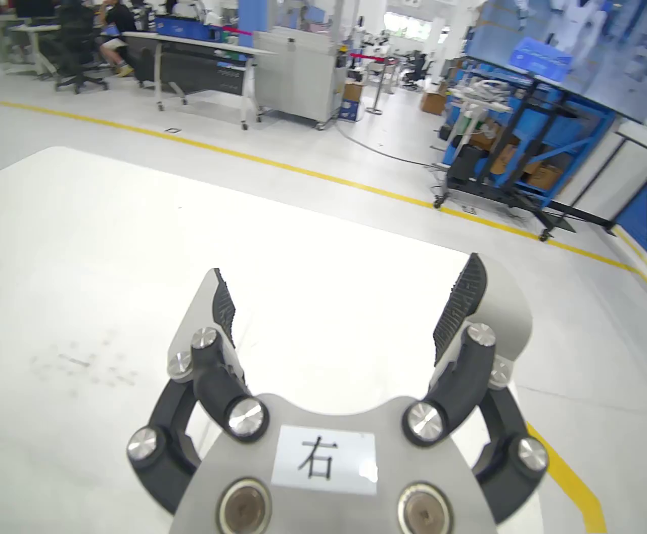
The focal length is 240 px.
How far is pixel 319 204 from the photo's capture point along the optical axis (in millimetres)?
1779

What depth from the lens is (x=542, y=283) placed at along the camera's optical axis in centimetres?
151.8

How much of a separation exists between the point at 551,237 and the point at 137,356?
2682mm

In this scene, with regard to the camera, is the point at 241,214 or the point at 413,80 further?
the point at 413,80

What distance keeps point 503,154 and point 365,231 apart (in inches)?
102.74

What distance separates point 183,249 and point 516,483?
42.2 centimetres

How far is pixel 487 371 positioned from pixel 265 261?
0.345 m

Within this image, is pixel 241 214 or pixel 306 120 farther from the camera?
pixel 306 120

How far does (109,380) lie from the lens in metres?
0.236

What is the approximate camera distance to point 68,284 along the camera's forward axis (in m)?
0.299

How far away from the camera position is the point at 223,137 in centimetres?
232.1

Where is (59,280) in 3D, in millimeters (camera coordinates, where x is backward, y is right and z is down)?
(-301, -356, 36)

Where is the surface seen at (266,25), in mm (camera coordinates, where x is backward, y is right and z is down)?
(-3511, -890, -3483)

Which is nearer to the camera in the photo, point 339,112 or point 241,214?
point 241,214

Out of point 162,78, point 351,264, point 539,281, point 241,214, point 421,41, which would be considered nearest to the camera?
point 351,264

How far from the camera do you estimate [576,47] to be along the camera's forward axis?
1623 mm

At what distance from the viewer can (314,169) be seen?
2148mm

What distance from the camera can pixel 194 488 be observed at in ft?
0.152

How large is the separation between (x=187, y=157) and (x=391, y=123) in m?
2.852

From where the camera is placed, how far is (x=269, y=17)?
3.474 meters

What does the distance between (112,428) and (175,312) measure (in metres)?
0.129

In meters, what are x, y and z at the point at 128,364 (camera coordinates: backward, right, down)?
(-0.250, -0.213, 0.119)

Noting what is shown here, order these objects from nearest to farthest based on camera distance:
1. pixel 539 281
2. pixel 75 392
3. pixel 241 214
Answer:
pixel 75 392 < pixel 241 214 < pixel 539 281
